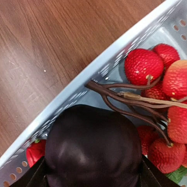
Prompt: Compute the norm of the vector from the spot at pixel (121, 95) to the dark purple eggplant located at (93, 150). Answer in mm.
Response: approx. 49 mm

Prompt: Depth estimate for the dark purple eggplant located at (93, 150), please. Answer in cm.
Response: approx. 7 cm

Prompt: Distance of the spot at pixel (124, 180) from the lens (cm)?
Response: approx. 6 cm

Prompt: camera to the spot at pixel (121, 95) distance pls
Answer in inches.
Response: approx. 4 in

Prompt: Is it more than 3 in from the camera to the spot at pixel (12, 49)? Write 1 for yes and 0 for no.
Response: 1

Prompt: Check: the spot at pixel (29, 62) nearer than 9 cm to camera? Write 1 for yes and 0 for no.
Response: 0

